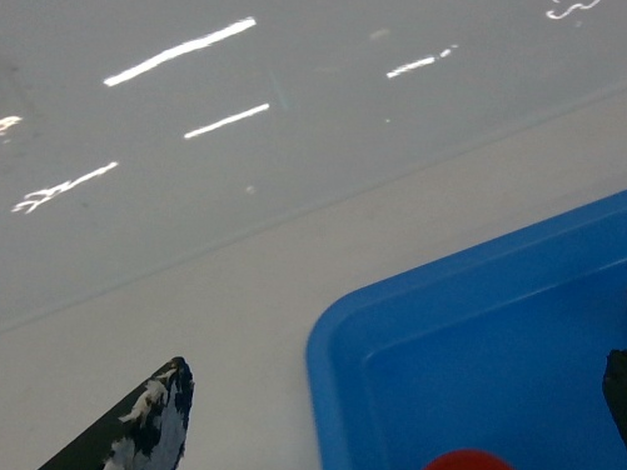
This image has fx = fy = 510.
1. how far is it pixel (x=451, y=444) to pixel (x=378, y=175)
(Unit: millimeters) A rough figure will do.
Measured point to point, pixel (x=451, y=444) and pixel (x=378, y=175) are 238 mm apart.
2. Pixel (x=391, y=338) vs pixel (x=190, y=251), which is nearer the lens?
Out of pixel (x=391, y=338) and pixel (x=190, y=251), closest to the camera is pixel (x=391, y=338).
3. Estimate depth: pixel (x=439, y=235). (Unit: millimeters) A rough figure will do.
Seen from the camera, pixel (x=439, y=235) lies at a depth of 341 mm.
4. Pixel (x=451, y=444) is how far from the camera? (Unit: millimeters) A rough figure will do.
Pixel (x=451, y=444) lies at roughly 233 mm from the camera.
5. What distance separates pixel (x=224, y=178) from the camera? (Unit: millimeters) A rough figure will do.
The camera's distance to pixel (x=224, y=178) comes out to 421 mm.
6. Tell me the distance from the viewpoint to pixel (x=502, y=89). (Unit: millimeters) A rough figure will do.
The camera sees pixel (x=502, y=89) at a depth of 397 mm.
